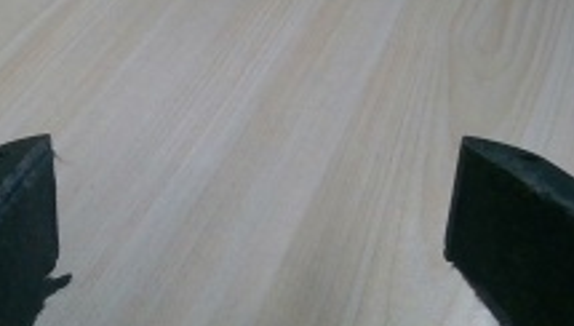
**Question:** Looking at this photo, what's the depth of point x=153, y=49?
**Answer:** 8.2 inches from the camera.

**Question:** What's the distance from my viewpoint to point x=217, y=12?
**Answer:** Roughly 8.8 inches from the viewpoint.

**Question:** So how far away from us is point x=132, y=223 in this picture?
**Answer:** The depth is 6.5 inches.

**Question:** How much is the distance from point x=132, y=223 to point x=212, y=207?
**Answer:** Roughly 0.9 inches.

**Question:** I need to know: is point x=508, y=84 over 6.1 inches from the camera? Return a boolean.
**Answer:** True

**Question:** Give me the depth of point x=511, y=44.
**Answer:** Maybe 9.2 inches.

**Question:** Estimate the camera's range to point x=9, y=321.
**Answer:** Roughly 3.0 inches from the viewpoint.

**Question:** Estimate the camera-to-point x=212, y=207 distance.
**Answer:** Roughly 6.8 inches.

